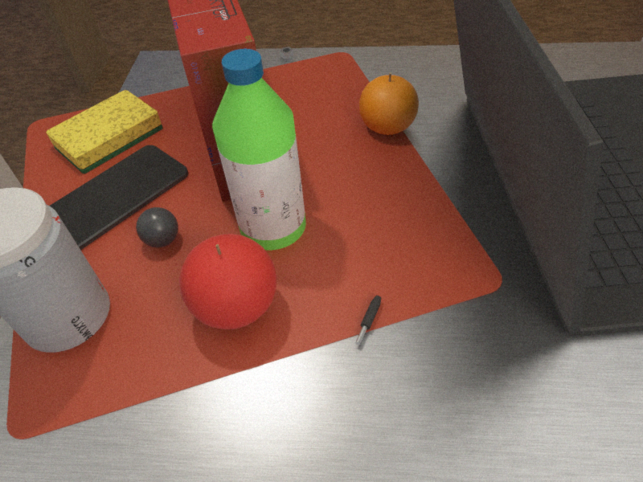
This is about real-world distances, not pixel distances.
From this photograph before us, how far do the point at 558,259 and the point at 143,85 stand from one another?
57.4 centimetres

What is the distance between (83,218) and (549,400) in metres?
0.470

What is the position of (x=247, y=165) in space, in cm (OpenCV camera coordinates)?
(-6.1, -6.2, 44.0)

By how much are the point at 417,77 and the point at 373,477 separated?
0.507 metres

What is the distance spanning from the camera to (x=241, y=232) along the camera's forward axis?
0.528 metres

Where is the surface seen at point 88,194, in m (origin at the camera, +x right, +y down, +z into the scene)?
(-0.253, -0.051, 0.579)

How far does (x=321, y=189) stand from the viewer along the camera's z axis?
1.883ft

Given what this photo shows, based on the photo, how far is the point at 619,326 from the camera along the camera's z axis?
1.434ft

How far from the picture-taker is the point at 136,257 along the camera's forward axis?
1.730ft

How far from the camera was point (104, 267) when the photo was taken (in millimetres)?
521

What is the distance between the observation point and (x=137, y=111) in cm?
64.1

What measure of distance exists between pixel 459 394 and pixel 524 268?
144 mm

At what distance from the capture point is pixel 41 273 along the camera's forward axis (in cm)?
39.3

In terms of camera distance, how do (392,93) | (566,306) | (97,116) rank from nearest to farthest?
(566,306) → (392,93) → (97,116)

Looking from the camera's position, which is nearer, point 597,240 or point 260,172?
point 260,172

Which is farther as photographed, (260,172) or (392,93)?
(392,93)

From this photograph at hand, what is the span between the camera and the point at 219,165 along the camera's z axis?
53.3 centimetres
